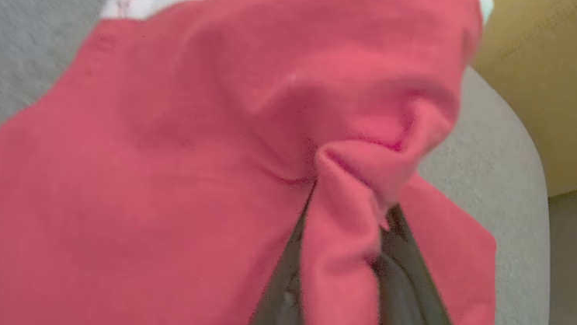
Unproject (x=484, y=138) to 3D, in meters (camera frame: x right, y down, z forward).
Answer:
(0.189, -0.023, 0.346)

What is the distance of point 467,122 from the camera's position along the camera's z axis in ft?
1.098

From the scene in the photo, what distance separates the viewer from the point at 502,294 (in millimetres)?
284

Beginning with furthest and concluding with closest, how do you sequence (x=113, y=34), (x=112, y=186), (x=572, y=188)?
(x=572, y=188) > (x=113, y=34) > (x=112, y=186)

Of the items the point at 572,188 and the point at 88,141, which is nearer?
the point at 88,141

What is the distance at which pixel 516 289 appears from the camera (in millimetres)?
294

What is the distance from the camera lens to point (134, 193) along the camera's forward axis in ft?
0.508

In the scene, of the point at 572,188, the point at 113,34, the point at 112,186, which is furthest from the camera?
the point at 572,188

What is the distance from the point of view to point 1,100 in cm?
17.6

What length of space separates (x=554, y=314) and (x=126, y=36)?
637 millimetres

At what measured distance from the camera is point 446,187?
28.5 centimetres

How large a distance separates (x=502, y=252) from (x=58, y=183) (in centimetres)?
30.9

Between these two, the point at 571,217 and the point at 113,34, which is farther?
the point at 571,217

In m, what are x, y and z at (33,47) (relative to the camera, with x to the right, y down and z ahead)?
(-0.115, -0.052, 0.188)

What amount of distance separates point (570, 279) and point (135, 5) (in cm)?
63.3

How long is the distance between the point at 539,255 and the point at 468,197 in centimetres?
11.0

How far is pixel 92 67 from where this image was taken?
0.186 meters

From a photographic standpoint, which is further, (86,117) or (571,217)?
(571,217)

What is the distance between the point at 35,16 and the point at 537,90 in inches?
18.82

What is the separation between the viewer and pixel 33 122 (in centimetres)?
17.0

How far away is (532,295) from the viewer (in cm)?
30.4

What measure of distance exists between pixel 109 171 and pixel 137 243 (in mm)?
33

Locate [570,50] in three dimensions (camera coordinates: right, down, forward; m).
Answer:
(0.307, -0.123, 0.372)
